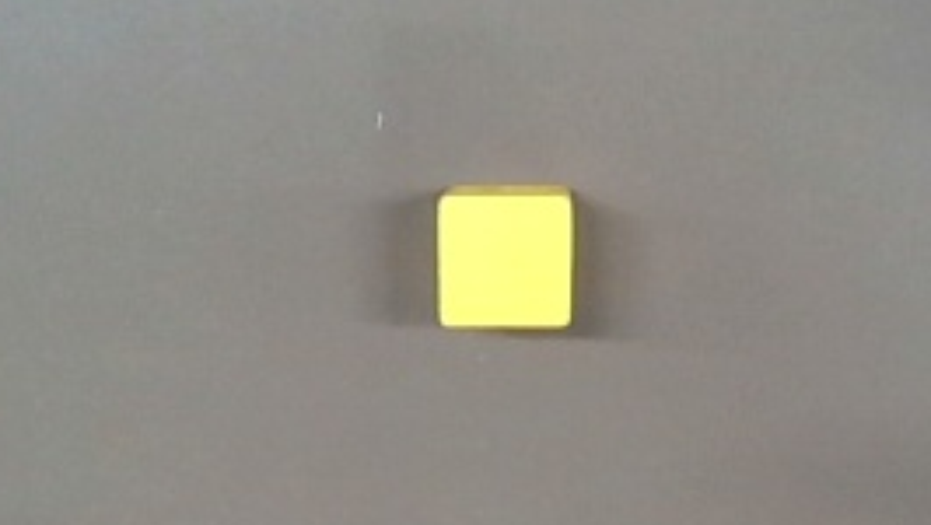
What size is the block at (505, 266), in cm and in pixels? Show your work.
True span: about 5.1 cm
Edges: (505, 187), (505, 327)
Span in pixels = 327 - 187 = 140 px
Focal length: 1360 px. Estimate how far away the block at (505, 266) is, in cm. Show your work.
Depth = focal length * true span / span in pixels = 1360 * 5.1 / 140 = 49.5 cm
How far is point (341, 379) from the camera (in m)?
0.567
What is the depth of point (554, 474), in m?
0.575
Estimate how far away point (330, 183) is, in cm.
54.7
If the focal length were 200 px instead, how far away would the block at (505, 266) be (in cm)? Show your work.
Depth = focal length * true span / span in pixels = 200 * 5.1 / 140 = 7.3 cm
